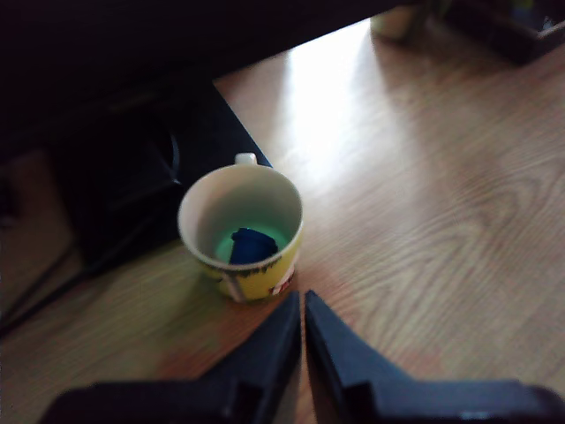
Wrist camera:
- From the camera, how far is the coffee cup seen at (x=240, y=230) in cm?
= 30.4
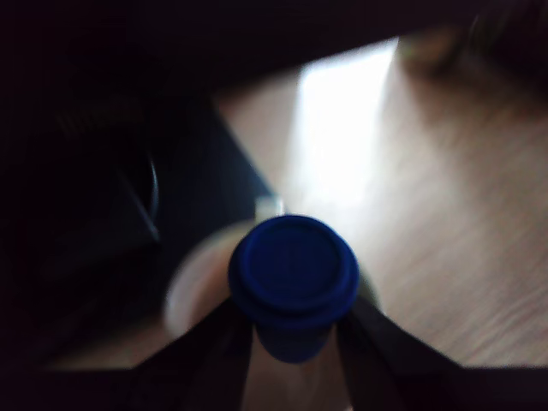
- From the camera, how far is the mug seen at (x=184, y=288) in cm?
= 15.8
